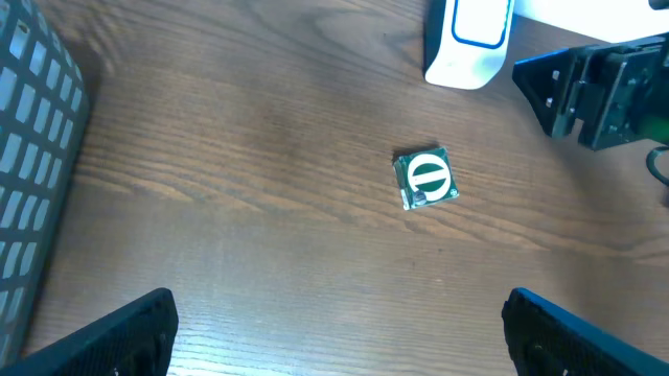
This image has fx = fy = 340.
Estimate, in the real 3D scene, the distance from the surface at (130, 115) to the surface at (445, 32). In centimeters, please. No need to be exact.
Approx. 37 centimeters

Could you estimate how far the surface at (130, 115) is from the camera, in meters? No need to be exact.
Approx. 0.36 meters

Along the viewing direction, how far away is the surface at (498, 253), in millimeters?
Approx. 431 millimeters

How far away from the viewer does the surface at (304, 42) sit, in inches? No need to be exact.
Approx. 17 inches

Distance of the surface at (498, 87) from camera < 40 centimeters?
No

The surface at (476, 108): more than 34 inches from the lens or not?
No

